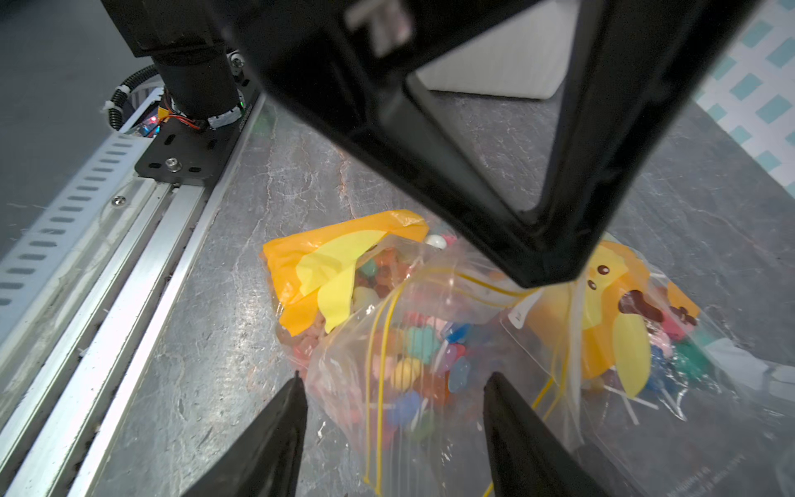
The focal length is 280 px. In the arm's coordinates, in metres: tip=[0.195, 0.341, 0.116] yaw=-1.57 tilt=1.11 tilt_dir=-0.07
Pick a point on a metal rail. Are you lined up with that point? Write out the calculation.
Metal rail: at (157, 257)
Going straight down, the gripper lands at: (368, 428)
Error right in the picture ≈ -0.175 m
Error up in the picture ≈ 0.105 m
Picture right, in the arm's axes = (cos(yaw), sin(yaw)) = (cos(-1.57), sin(-1.57)) = (0.001, -1.000)
Picture up, in the arm's axes = (-sin(yaw), cos(yaw)) = (1.000, 0.001)
Move = error right · picture right + error up · picture up = -0.175 · (0.001, -1.000) + 0.105 · (1.000, 0.001) = (0.105, 0.175) m
Goal = tip + move = (0.195, 0.341) + (0.105, 0.175) = (0.300, 0.516) m
Distance to move = √(0.105² + 0.175²) = 0.204 m
Lined up (within 0.02 m)? 0.204 ≥ 0.02, so no
